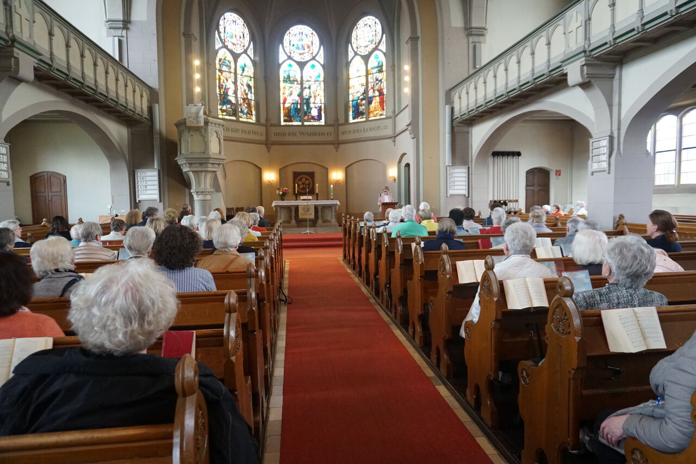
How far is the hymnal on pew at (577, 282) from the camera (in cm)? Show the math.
Endpoints: (562, 276), (588, 271)
Actual span: about 14.2 cm
Apparent span = sqrt((588 - 562)^2 + (276 - 271)^2) = 26 px
Focal length: about 440 px
Distance = focal length * actual span / apparent span = 440 * 14.2 / 26 = 240.3 cm
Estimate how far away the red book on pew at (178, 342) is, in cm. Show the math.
Endpoints: (161, 345), (195, 345)
Actual span: about 12.9 cm
Apparent span = 195 - 161 = 34 px
Distance = focal length * actual span / apparent span = 440 * 12.9 / 34 = 166.9 cm
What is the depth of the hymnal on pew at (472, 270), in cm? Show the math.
Endpoints: (456, 270), (484, 270)
Actual span: about 20.7 cm
Apparent span = 484 - 456 = 28 px
Distance = focal length * actual span / apparent span = 440 * 20.7 / 28 = 325.3 cm
